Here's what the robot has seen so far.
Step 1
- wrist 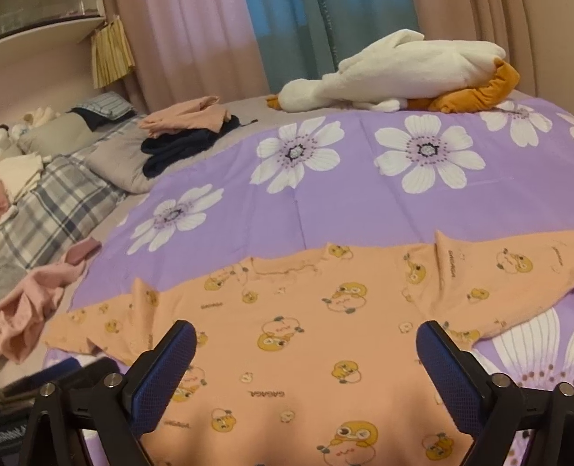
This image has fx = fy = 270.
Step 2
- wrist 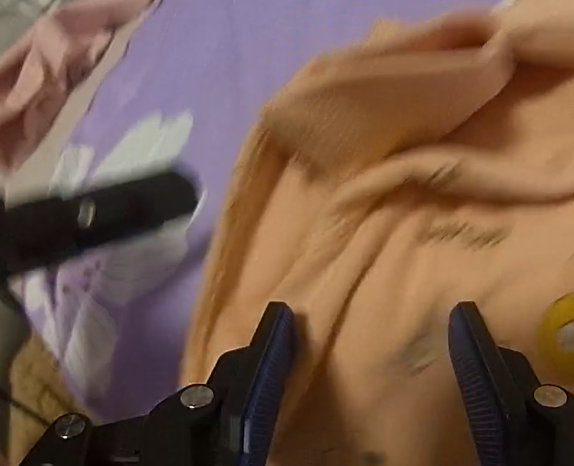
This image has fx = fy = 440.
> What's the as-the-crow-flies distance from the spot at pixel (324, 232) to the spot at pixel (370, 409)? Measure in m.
0.05 meters
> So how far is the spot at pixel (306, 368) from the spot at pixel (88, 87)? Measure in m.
0.49 meters
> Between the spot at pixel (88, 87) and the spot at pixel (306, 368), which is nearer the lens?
the spot at pixel (306, 368)
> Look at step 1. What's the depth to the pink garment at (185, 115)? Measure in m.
0.74 meters
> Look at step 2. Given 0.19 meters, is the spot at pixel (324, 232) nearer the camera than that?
yes
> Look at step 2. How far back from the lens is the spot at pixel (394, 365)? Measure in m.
0.11 meters
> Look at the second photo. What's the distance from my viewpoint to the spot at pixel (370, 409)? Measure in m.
0.11 meters
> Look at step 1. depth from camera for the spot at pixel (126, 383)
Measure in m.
0.06 meters
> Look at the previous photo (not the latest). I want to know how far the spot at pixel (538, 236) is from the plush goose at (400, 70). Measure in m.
0.50 meters
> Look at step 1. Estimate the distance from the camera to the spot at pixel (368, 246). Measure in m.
0.35 meters
